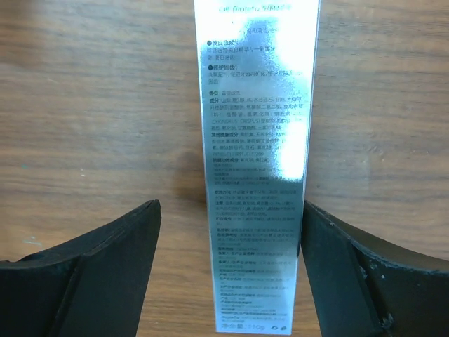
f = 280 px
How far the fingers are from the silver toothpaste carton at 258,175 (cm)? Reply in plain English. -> The silver toothpaste carton is 3.9 cm away.
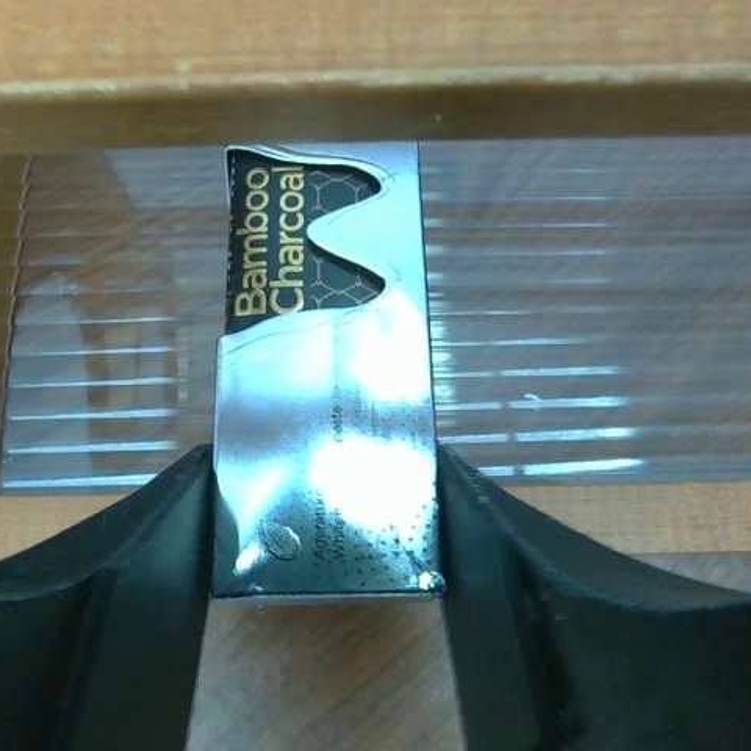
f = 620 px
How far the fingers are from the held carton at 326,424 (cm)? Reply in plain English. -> The held carton at 326,424 is 2.1 cm away.
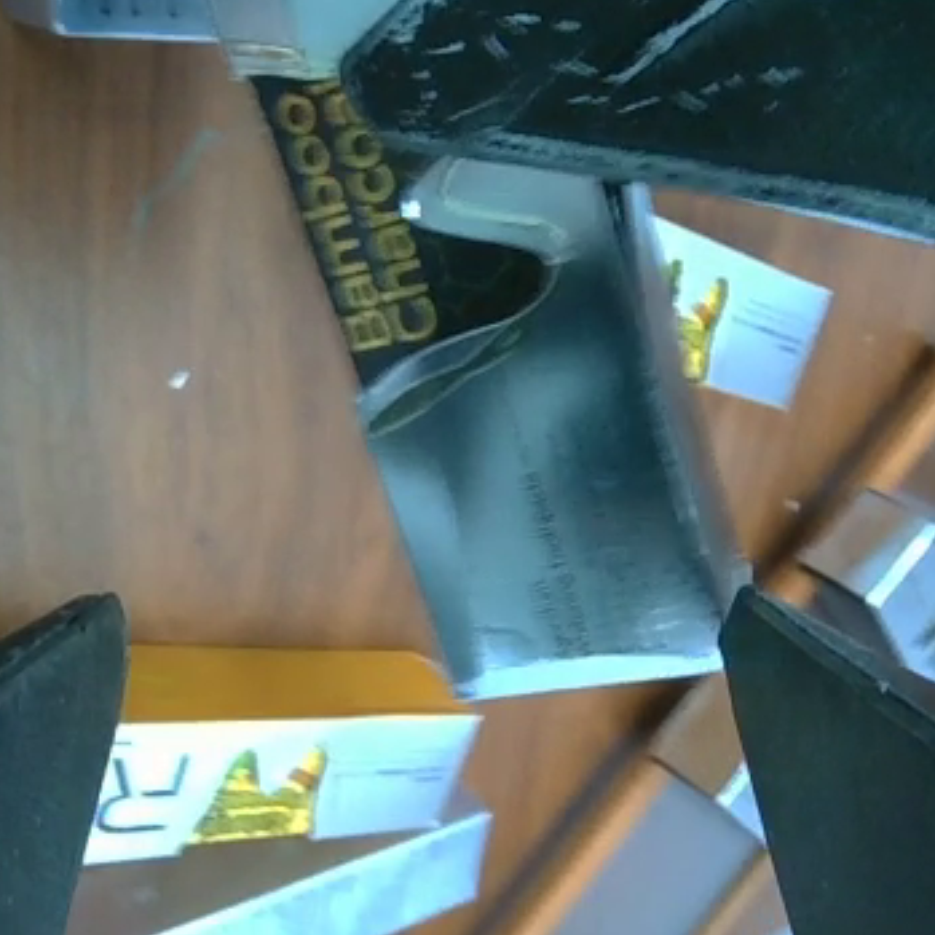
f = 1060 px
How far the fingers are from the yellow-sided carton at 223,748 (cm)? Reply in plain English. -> The yellow-sided carton at 223,748 is 17.7 cm away.
